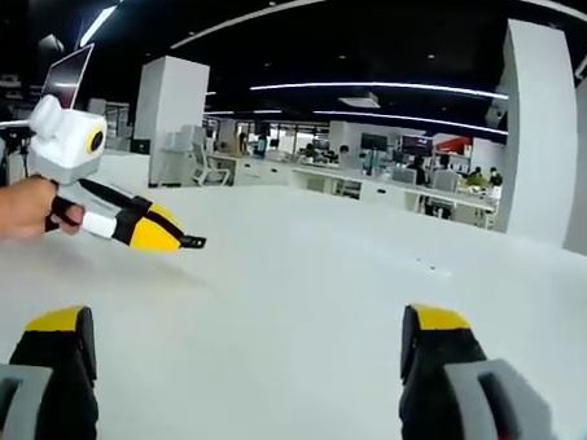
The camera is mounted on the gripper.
Between pixel (368, 331) and pixel (391, 240), which is nearer the lens? pixel (368, 331)
Which one is closer to the lens, pixel (333, 119) or pixel (408, 293), in this image? pixel (408, 293)
What's the z-distance of pixel (425, 231) from the camera? In m, please. Roughly is fine. 0.65 metres
